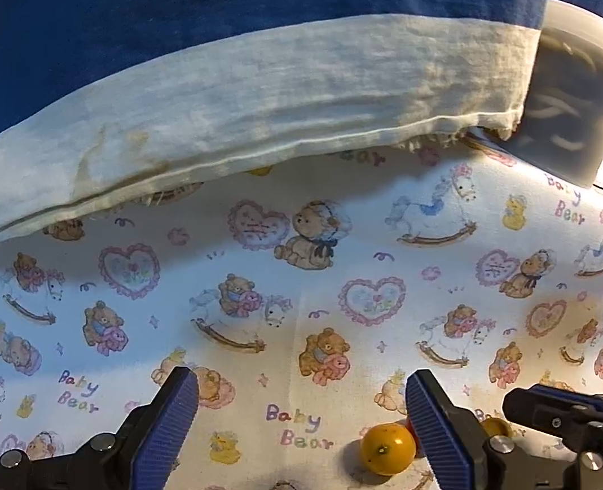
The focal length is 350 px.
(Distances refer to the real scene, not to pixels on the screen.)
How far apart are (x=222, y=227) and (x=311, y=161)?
0.171 ft

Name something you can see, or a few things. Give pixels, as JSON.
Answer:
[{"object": "translucent tub", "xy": [577, 96]}]

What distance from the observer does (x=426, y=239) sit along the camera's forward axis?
0.163 metres

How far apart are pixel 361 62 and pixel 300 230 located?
86mm

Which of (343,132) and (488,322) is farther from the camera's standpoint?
(488,322)

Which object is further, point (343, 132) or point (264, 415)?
point (264, 415)

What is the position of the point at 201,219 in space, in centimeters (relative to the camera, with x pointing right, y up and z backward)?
(-4.8, 1.3, -16.0)

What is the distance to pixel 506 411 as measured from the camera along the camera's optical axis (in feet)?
0.493

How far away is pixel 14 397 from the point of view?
0.488ft

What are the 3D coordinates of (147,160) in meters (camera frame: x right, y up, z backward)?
(-0.047, 0.027, -0.097)

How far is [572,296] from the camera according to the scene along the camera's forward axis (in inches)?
7.24

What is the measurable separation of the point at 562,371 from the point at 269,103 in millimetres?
281

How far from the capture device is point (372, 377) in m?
0.193

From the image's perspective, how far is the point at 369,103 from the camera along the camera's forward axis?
0.102m

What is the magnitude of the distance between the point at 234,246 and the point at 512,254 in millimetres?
149

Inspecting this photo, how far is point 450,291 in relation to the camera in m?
0.180

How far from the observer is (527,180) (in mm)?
151

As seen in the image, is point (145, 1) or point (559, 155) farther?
point (559, 155)
